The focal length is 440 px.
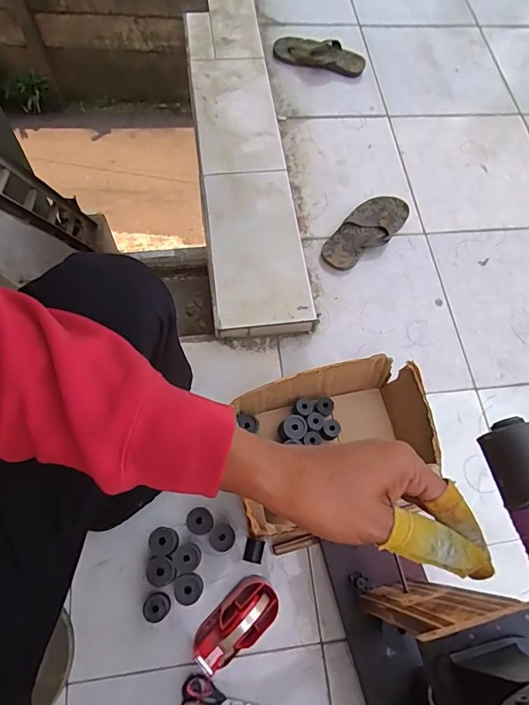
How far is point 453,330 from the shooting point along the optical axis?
0.94 m

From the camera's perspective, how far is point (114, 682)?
0.68 meters

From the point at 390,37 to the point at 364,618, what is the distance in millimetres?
1516

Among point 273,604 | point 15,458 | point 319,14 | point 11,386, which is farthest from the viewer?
point 319,14

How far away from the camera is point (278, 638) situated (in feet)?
2.35

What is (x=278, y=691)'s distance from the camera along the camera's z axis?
690 millimetres

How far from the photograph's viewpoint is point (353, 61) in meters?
1.24

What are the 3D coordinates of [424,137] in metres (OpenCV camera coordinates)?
(0.427, -0.574, 1.170)

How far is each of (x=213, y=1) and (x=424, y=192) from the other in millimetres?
824

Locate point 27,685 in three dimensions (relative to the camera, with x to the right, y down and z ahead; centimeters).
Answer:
(-23.1, 32.5, 42.7)

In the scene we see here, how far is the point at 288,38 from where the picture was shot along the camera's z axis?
1256 millimetres

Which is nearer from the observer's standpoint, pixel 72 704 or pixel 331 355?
pixel 72 704

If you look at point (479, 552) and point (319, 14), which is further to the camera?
point (319, 14)

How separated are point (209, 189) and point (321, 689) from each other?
0.99m

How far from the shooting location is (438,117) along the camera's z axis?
1207 millimetres

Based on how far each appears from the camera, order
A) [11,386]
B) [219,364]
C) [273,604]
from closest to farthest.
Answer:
[11,386] → [273,604] → [219,364]

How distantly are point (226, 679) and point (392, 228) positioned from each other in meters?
0.95

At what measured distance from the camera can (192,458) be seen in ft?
0.96

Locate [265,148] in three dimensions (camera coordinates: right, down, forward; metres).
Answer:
(0.003, -0.486, 1.045)

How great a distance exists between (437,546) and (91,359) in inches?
10.62

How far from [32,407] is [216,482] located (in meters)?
0.13

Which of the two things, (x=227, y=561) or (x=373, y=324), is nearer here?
(x=227, y=561)

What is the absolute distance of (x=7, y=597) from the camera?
17.02 inches
